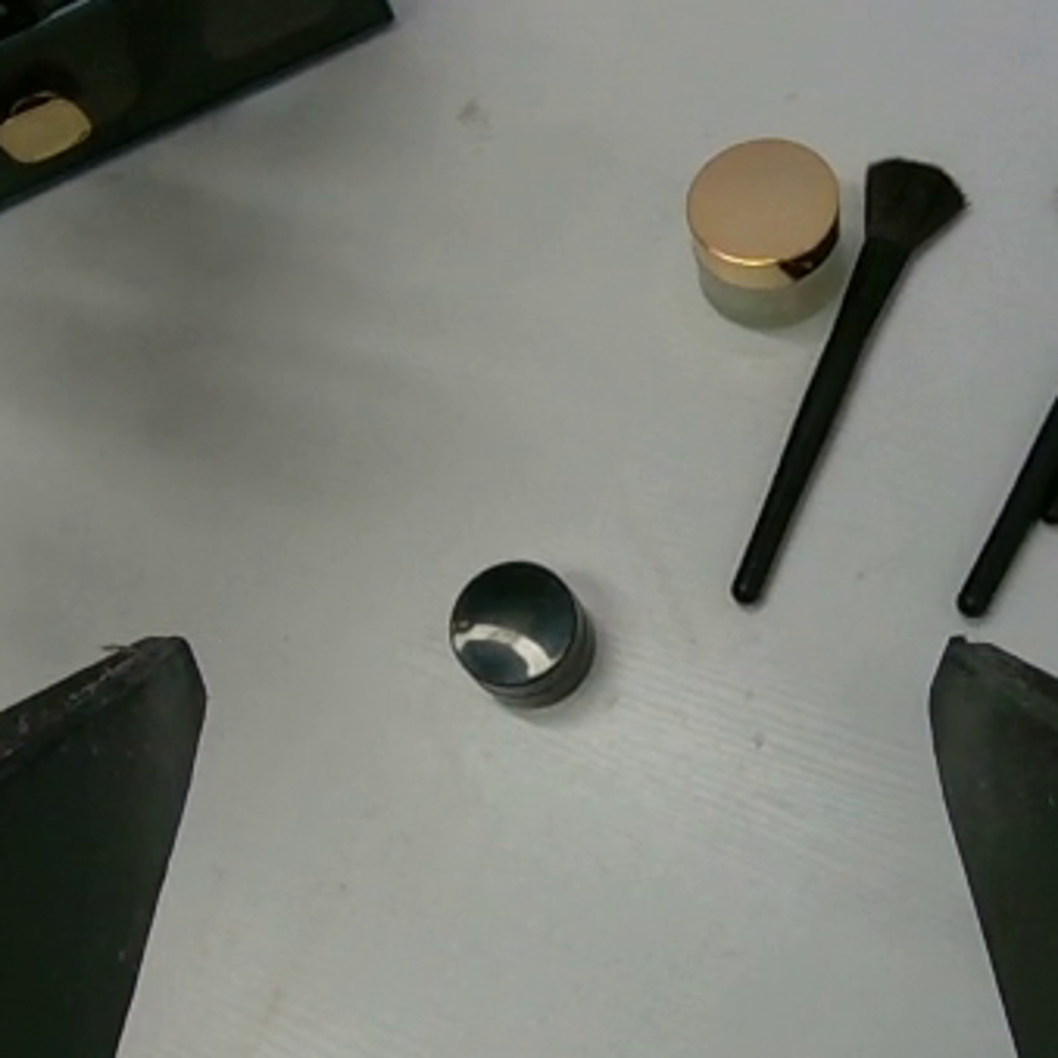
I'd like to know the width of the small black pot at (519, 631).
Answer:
Approximately 52mm.
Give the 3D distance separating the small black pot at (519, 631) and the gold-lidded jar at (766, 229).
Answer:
Approximately 167mm.
